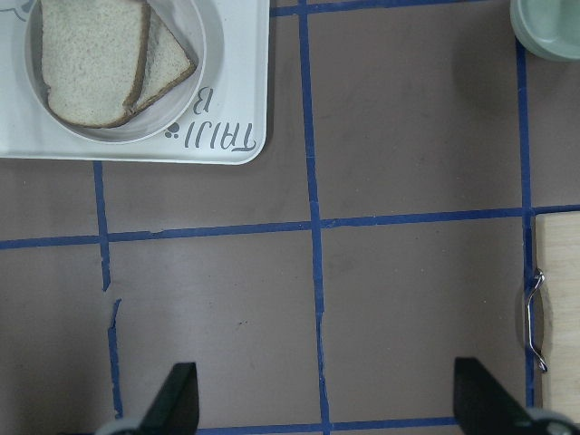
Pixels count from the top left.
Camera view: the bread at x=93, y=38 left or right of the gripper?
left

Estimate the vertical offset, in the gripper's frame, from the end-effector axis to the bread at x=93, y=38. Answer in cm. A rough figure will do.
up by 21 centimetres

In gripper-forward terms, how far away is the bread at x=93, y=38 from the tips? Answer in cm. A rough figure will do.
about 29 centimetres

